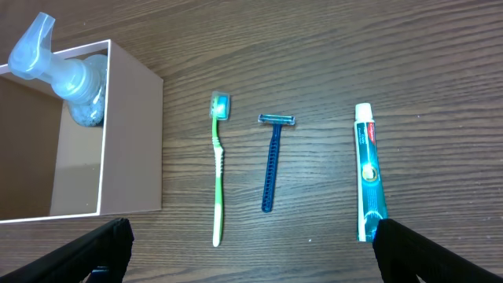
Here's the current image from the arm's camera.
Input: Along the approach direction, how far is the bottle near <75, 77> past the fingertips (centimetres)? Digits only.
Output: 17.2
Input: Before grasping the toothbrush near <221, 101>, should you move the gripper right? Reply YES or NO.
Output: NO.
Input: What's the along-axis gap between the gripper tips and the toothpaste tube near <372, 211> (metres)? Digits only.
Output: 0.134
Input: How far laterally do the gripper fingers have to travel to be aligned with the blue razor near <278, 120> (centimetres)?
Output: 3.3 right
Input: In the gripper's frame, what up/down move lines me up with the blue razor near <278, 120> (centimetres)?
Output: 3.3 down
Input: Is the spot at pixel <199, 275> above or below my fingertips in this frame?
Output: Below.
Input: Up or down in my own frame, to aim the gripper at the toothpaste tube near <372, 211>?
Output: down
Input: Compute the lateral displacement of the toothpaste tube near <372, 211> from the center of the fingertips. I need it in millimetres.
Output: 125 right
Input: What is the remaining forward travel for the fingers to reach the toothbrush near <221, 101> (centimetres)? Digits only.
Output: 24.8
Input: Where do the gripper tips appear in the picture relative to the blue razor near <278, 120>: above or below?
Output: Below.
